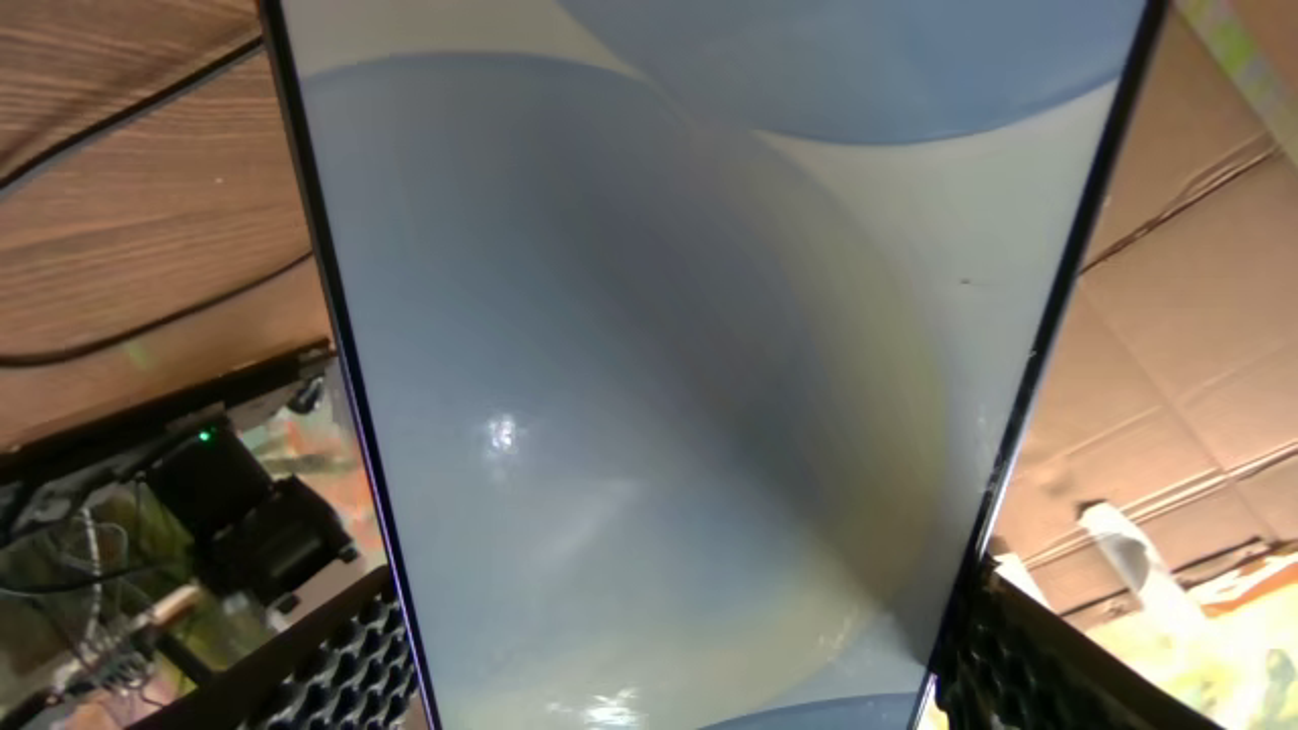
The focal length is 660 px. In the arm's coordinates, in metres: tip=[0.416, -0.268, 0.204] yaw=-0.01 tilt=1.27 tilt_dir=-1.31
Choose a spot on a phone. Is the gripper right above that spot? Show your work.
Phone: pixel (700, 222)
Where the gripper would land: (644, 599)
Error right in the picture ≈ 0.037 m
Error up in the picture ≈ 0.026 m
Picture right, in the arm's axes = (cos(yaw), sin(yaw)) = (cos(-0.01), sin(-0.01)) = (1.000, -0.010)
Picture up, in the arm's axes = (-sin(yaw), cos(yaw)) = (0.010, 1.000)
Move = error right · picture right + error up · picture up = 0.037 · (1.000, -0.010) + 0.026 · (0.010, 1.000) = (0.037, 0.026) m
Goal = tip + move = (0.416, -0.268) + (0.037, 0.026) = (0.453, -0.242) m
Distance to move = √(0.037² + 0.026²) = 0.045 m
Lined up (within 0.02 m)? 0.045 ≥ 0.02, so no
